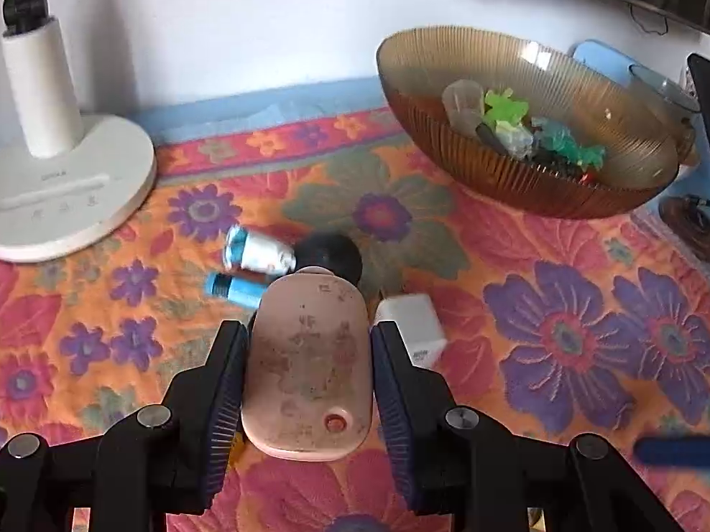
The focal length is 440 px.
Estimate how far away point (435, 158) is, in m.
0.277
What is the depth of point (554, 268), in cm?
25.4
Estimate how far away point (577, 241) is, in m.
0.274
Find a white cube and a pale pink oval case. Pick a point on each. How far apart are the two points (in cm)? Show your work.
White cube: pixel (415, 327), depth ≈ 19.1 cm
Pale pink oval case: pixel (309, 373), depth ≈ 11.2 cm
Offset in the image plane ≈ 4.9 cm
Depth offset = 19.1 − 11.2 = 7.9 cm
Distance = √(offset in the image plane² + depth offset²) = √(4.9² + 7.9²) = 9.3 cm
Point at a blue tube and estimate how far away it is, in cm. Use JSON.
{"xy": [236, 288], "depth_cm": 20.9}
